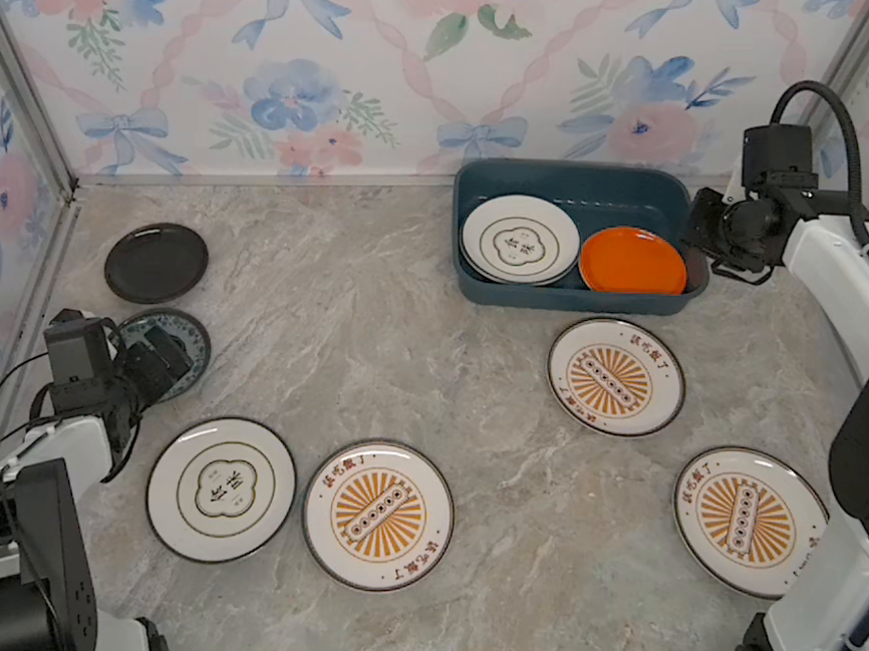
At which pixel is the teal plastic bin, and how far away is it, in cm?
(594, 193), 116.1 cm
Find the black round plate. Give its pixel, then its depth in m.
(160, 261), 1.114 m
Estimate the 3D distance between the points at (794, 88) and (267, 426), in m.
0.708
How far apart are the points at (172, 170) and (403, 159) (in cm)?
38.9
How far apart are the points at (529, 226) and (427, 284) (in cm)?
18.9
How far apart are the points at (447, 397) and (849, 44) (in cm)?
75.0
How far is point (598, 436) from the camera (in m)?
0.939
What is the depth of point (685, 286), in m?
1.067
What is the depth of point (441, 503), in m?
0.887
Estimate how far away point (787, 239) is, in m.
0.671
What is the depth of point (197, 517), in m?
0.881
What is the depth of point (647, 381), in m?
0.996
